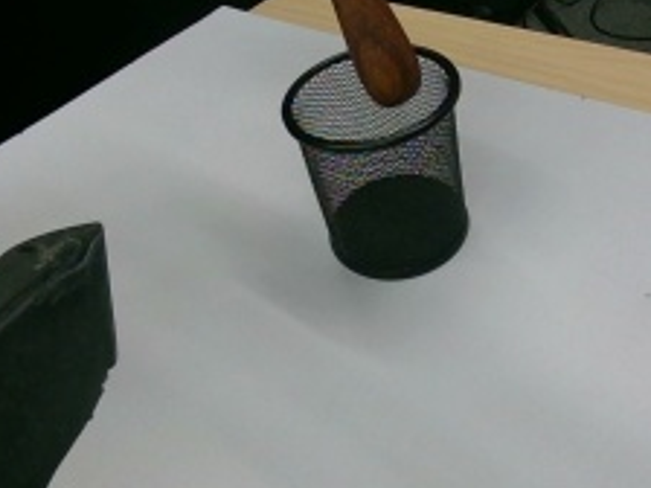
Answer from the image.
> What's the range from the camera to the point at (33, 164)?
Estimated at 51.8 cm.
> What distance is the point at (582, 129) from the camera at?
Approximately 39.9 cm.
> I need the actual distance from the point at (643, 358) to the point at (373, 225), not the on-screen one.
14.1 cm
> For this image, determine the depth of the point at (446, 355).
The point at (446, 355) sits about 31.1 cm away.
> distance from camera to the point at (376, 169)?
The depth is 29.3 cm.
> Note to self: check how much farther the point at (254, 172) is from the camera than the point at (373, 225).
Close to 12.3 cm.
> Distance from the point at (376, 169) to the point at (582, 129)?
Estimated: 18.2 cm.
